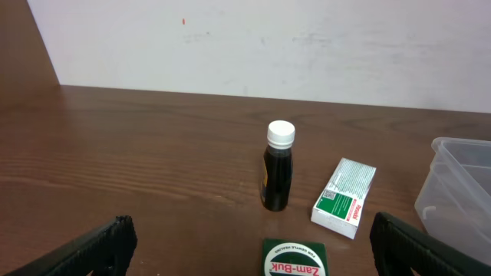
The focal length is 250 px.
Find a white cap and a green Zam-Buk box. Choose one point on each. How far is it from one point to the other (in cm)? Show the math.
White cap: at (280, 129), depth ~ 26.6 cm
Green Zam-Buk box: at (292, 257), depth ~ 23.6 cm
Difference in the image plane ~ 12.4 cm
Depth difference = 26.6 - 23.6 = 3.0 cm
Distance = sqrt(difference in the image plane**2 + depth difference**2) = sqrt(12.4**2 + 3.0**2) = 12.8 cm
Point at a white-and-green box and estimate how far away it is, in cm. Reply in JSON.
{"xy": [338, 207], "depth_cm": 28.7}
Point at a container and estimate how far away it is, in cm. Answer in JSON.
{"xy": [453, 206], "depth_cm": 25.2}
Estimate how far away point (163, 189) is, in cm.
34.2
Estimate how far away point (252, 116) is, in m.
0.535
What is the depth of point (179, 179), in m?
0.359
